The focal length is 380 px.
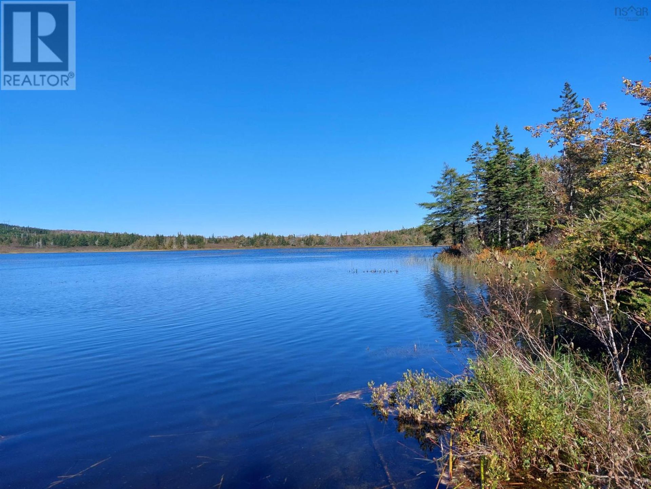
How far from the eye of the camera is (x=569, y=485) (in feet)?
14.5

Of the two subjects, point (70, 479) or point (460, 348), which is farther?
point (460, 348)

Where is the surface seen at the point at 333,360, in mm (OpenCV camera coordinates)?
(239, 3335, 11023)

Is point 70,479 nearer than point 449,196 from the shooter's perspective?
Yes

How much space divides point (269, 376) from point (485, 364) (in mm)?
5561

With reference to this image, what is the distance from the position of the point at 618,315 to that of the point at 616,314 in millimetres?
206

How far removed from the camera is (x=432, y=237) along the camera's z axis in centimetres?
5788

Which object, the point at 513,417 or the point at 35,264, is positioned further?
the point at 35,264

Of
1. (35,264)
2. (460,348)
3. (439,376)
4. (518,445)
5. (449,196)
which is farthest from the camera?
(35,264)

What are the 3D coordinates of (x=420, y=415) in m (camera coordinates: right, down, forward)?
(1.75, 3.12, 7.04)

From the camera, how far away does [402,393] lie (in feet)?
25.3

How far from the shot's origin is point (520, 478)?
15.6ft

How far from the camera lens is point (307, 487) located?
5.36 meters

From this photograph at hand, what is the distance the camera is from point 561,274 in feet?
83.4

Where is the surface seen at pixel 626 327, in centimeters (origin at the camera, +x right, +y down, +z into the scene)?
(681, 189, 870)

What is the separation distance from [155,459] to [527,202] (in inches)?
1638

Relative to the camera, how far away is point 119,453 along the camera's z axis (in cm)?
640

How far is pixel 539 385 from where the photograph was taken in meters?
5.38

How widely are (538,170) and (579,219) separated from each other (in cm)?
4378

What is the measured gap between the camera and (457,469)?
5.29 metres

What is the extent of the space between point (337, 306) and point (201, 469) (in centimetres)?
1417

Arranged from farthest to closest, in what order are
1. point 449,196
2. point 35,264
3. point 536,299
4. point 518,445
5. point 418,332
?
point 35,264, point 449,196, point 536,299, point 418,332, point 518,445

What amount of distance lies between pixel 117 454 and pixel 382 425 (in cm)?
456
